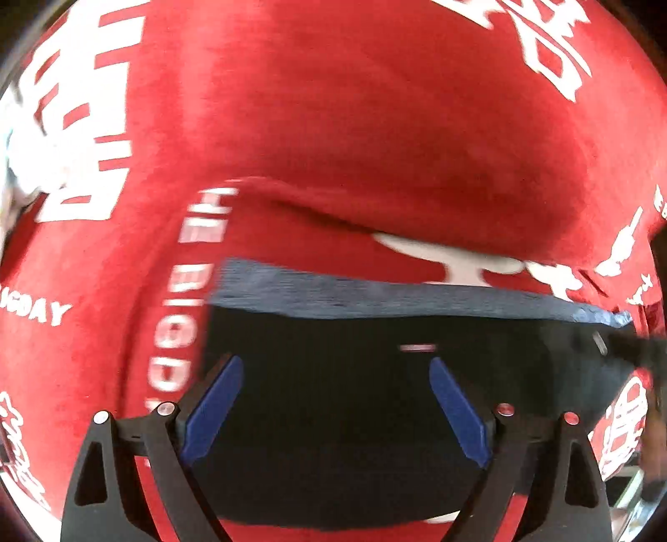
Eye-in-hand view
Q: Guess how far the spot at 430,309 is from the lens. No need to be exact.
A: Around 21 cm.
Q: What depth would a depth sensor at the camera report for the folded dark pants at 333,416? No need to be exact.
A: 17 cm or so.
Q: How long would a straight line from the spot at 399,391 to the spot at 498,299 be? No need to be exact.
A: Estimated: 15 cm.
